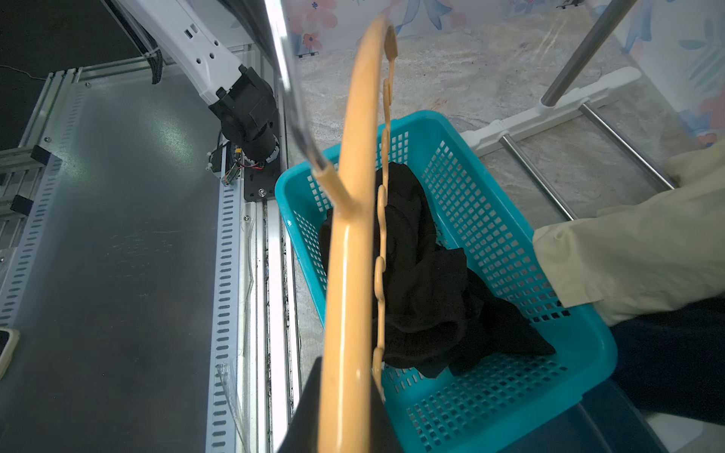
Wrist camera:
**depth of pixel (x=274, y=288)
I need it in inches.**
15.8 in.

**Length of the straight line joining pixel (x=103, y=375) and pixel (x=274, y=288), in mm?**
269 mm or so.

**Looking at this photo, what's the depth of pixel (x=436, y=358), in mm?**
283 mm from the camera.

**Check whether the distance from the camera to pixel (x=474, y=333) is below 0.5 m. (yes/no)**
Yes.

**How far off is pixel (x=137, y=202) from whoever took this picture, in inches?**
The depth is 18.7 in.

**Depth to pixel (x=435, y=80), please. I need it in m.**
Around 0.531 m.

